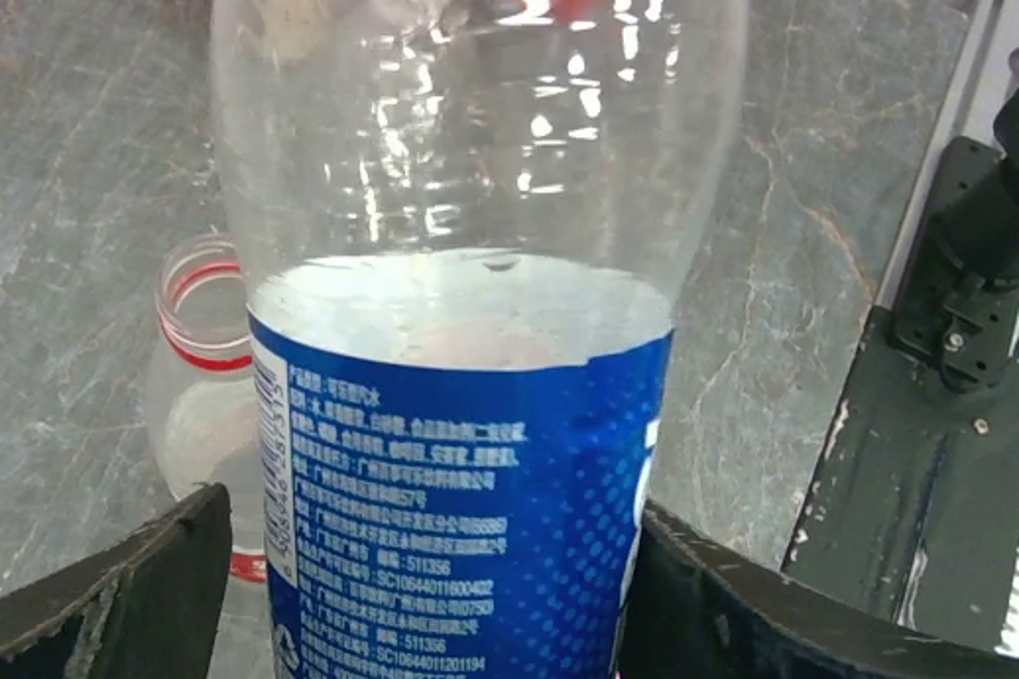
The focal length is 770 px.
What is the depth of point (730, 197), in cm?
51.0
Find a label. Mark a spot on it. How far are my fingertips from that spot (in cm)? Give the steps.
Where the fingertips would meet: at (412, 507), depth: about 14.9 cm
Label: at (453, 510), depth: about 9.4 cm
Ahead = object depth - fingertip depth = 9.4 - 14.9 = -5.5 cm
Right of the fingertips: about 0.6 cm
Down from the fingertips: about -0.7 cm
Straight-line distance = sqrt(ahead^2 + right^2 + down^2) = sqrt((-5.5)^2 + 0.6^2 + (-0.7)^2) = 5.6 cm
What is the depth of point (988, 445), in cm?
44.4
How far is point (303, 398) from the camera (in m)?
0.095
